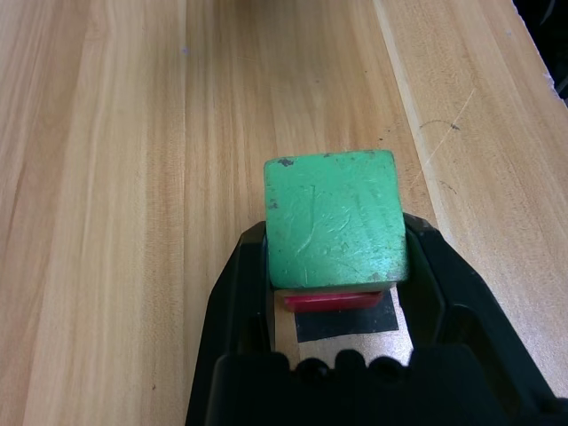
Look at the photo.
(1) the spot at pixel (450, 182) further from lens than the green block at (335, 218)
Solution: yes
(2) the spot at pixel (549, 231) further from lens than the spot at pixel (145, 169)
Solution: no
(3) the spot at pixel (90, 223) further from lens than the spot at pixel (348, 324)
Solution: yes
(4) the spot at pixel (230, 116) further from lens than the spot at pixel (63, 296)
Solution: yes
